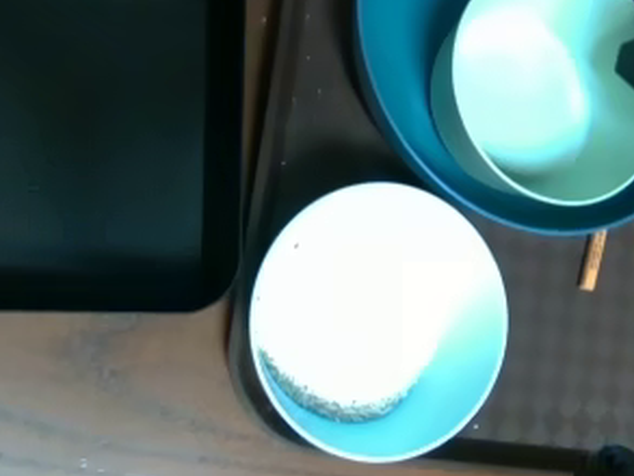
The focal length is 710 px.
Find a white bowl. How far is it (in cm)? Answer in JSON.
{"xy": [377, 310], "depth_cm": 34.0}
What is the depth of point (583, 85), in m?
0.38
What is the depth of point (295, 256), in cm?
32.8
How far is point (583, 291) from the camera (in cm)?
38.3
